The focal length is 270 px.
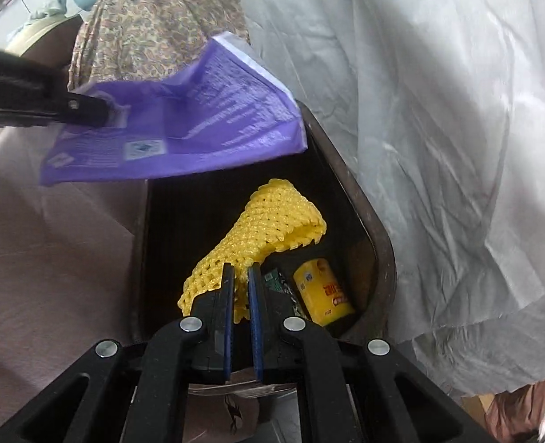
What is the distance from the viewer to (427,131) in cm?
18.6

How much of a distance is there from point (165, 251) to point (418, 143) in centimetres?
27.7

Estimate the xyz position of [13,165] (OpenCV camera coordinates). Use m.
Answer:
(-0.195, -0.039, 0.133)

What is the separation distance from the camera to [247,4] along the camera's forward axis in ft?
1.277

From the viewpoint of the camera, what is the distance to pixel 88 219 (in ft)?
0.682

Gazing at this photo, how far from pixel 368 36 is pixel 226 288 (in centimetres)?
24.3

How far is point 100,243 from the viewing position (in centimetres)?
21.3

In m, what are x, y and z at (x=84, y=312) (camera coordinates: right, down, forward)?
(-0.142, 0.074, 0.166)

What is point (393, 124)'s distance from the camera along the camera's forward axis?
0.252m

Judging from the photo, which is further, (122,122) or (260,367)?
(122,122)

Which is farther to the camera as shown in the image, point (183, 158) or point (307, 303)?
point (307, 303)

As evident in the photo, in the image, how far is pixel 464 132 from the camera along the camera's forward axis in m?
0.130

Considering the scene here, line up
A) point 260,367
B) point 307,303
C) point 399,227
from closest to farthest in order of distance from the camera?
point 260,367 → point 399,227 → point 307,303

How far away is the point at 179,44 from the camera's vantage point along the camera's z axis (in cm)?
58.4

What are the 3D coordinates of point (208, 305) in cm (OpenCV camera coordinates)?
(-2.1, 2.9, 8.9)

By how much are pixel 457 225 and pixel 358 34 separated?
0.195 m

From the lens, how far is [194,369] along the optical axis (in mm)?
63

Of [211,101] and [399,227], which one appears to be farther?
[399,227]

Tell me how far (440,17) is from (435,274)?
0.261m

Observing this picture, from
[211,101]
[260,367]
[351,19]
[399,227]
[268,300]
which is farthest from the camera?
[399,227]

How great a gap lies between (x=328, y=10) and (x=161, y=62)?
1.802ft

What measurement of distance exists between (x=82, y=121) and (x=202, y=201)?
0.880ft

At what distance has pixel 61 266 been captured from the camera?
0.164 meters
